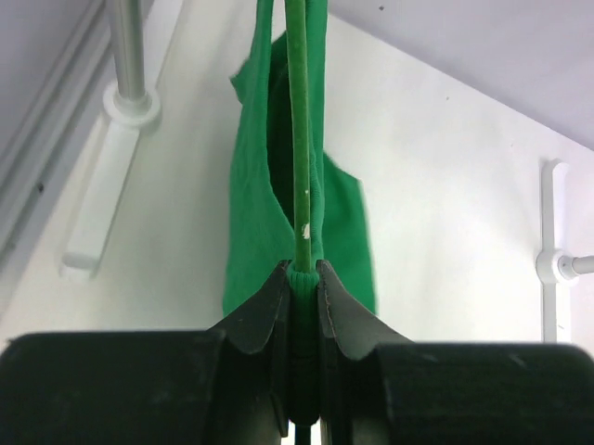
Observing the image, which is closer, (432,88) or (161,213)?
(161,213)

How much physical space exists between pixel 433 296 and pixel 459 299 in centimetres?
4.3

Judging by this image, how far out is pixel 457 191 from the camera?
53.4 cm

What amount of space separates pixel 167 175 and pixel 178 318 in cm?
15.3

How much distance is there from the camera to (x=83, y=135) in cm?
38.4

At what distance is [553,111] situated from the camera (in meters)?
0.622

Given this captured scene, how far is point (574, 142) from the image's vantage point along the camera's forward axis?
2.181ft

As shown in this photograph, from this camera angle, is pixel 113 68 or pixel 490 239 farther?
pixel 490 239

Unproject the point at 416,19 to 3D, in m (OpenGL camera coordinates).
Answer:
(0.165, 0.294, -0.517)

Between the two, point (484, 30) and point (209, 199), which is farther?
point (484, 30)

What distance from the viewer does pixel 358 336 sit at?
2.94 inches

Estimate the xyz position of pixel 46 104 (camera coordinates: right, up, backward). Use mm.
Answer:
(-279, 130, -392)

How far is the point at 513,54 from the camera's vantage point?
0.535 meters

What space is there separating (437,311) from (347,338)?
442 mm

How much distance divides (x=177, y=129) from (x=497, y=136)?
1.638ft

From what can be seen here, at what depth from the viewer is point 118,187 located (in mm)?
360

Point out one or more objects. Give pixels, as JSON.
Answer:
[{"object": "thin hanger bar", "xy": [299, 139]}]

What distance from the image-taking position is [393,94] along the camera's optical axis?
1.764 ft
